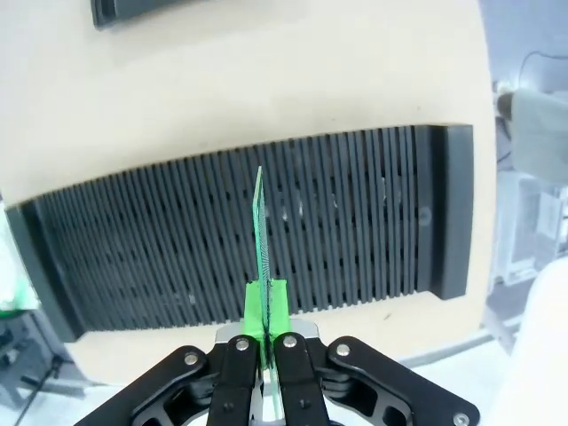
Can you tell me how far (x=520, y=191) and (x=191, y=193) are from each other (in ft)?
4.78

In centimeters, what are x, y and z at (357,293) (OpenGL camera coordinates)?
(7.4, -7.6, -32.0)

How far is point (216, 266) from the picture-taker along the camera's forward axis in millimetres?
306

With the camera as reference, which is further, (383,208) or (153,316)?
(153,316)

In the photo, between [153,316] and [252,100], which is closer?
[252,100]

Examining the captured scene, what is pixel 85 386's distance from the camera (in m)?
1.49

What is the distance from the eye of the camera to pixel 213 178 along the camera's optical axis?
0.911 ft

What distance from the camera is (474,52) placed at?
0.26m

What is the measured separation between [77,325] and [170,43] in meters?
0.33

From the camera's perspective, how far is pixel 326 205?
0.29 meters

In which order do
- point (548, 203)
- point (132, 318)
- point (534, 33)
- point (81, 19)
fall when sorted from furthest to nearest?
point (548, 203)
point (534, 33)
point (132, 318)
point (81, 19)

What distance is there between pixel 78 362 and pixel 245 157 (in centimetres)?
39.8

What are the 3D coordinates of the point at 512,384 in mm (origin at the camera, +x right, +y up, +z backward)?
(432, -314, -443)

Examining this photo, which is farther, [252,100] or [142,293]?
[142,293]

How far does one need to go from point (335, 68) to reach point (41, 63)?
0.32 m

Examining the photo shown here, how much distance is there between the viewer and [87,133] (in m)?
0.28

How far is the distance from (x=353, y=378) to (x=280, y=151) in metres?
0.21

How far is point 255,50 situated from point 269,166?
10.8 cm

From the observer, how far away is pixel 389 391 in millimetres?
81

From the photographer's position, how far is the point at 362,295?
0.32 metres

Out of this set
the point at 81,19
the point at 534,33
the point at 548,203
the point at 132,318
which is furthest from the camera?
the point at 548,203

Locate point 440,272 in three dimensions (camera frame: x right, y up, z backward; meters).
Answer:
(0.156, -0.053, -0.295)

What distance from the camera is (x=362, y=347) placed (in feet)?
0.33
